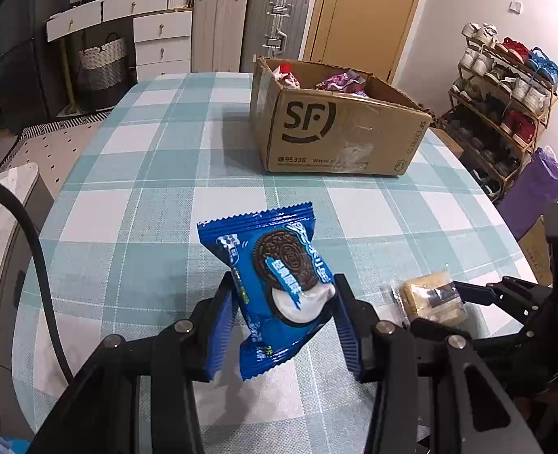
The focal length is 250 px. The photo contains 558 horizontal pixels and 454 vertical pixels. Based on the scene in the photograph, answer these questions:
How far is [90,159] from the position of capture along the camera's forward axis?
27.1 centimetres

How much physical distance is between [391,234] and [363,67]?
7.158 ft

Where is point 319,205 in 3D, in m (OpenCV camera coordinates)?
(0.044, -0.023, 0.271)

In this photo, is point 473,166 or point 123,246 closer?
point 123,246

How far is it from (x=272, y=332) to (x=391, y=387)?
0.061 metres

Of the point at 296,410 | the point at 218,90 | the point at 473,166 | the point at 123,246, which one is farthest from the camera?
the point at 473,166

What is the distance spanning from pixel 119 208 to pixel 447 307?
347 millimetres

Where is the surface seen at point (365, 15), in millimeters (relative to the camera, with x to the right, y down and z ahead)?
(695, -1717, 1388)

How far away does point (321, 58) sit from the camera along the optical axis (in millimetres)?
1721

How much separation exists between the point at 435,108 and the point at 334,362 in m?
2.340

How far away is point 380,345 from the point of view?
7.0 centimetres

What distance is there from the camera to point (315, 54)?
5.552 feet

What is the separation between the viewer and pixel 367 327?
0.259ft

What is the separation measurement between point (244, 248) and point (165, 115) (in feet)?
1.199

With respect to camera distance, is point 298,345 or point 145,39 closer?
point 298,345

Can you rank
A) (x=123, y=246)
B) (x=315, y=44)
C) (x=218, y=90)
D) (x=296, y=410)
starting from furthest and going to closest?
(x=315, y=44)
(x=218, y=90)
(x=123, y=246)
(x=296, y=410)

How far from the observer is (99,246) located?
197mm

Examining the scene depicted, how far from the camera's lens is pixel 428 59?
157.5 centimetres

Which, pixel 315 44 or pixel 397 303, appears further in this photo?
pixel 315 44

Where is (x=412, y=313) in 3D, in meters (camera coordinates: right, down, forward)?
(0.117, 0.078, 0.189)

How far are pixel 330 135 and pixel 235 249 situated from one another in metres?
0.198

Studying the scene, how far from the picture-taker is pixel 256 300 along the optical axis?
10.5cm

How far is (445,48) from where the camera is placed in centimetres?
134.8
